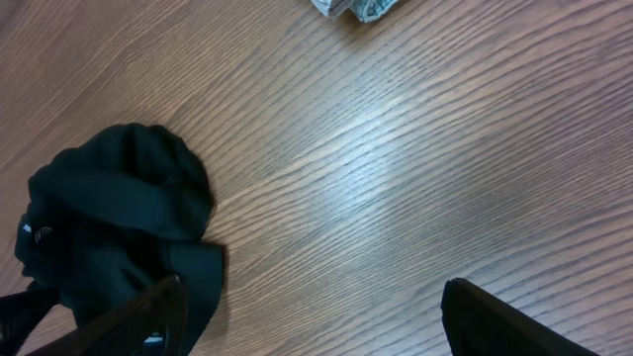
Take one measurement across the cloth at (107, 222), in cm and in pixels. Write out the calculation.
True size ≈ 19.7 cm
Edges: (30, 203), (222, 252)
Apparent size = √((222 - 30)² + (252 - 203)²) = 198 px
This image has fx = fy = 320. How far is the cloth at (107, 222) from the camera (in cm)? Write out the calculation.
Depth = focal length · true size / apparent size = 320 · 19.7 / 198 = 31.8 cm
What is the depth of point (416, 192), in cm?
29.3
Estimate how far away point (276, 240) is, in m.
0.337
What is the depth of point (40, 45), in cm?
42.2
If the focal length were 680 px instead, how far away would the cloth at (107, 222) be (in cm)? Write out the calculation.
Depth = focal length · true size / apparent size = 680 · 19.7 / 198 = 67.7 cm
